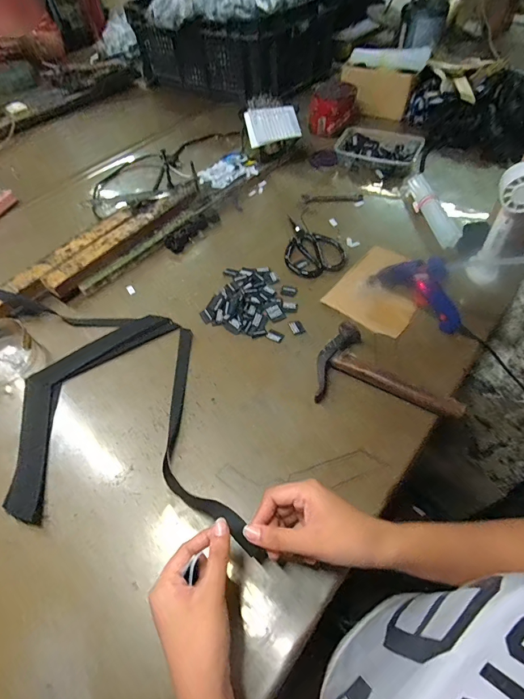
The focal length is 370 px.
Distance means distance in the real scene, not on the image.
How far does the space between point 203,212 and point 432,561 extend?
660mm

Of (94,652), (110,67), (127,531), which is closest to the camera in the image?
(94,652)

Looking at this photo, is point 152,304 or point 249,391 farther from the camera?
point 152,304

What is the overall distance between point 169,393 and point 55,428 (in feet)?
0.486

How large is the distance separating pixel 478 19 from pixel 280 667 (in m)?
1.688

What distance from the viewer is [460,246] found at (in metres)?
0.635

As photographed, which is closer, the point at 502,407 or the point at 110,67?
the point at 502,407

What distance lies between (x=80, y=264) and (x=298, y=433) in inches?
17.50

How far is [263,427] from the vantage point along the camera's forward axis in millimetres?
470

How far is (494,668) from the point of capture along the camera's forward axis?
0.219m

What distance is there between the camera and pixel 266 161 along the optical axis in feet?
2.702

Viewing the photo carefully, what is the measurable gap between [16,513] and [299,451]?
32.6 centimetres

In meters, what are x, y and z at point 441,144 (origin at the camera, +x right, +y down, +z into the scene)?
(0.420, -0.479, 0.890)

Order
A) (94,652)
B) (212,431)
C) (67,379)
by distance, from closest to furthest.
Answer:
(94,652)
(212,431)
(67,379)

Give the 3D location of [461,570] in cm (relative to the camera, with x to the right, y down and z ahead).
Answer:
(17.2, 19.1, 32.0)

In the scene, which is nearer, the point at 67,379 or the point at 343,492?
the point at 343,492

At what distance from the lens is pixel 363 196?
0.764 metres

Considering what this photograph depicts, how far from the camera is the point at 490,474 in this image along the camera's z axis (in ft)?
2.661

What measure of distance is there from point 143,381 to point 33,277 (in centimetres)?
26.5

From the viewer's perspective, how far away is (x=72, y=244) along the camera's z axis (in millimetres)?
643

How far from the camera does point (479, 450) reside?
0.779m

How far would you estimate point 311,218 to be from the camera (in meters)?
0.732

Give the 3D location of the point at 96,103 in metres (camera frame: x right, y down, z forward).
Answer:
(-0.577, -0.853, 1.317)
